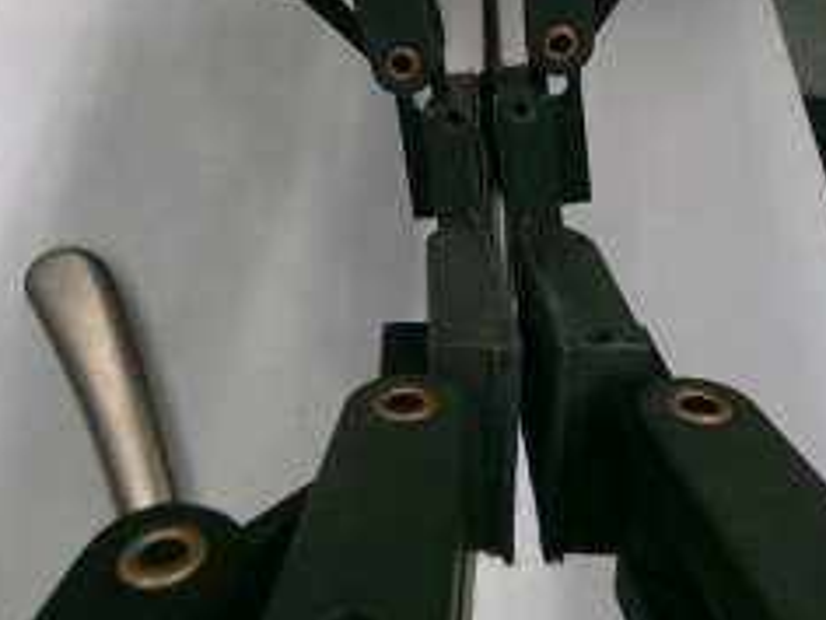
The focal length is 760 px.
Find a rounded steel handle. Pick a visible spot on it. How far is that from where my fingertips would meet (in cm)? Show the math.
Where the fingertips would meet: pixel (502, 285), depth ≈ 11.4 cm
Rounded steel handle: pixel (106, 376), depth ≈ 16.1 cm
Forward = object depth - fingertip depth = 16.1 - 11.4 = 4.7 cm
Right of the fingertips ≈ -8.0 cm
Down from the fingertips ≈ 2.3 cm
Distance = √(forward² + right² + down²) = √(4.7² + (-8.0)² + 2.3²) = 9.6 cm
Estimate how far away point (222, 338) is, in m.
0.17
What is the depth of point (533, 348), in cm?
8.7
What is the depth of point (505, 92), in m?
0.10
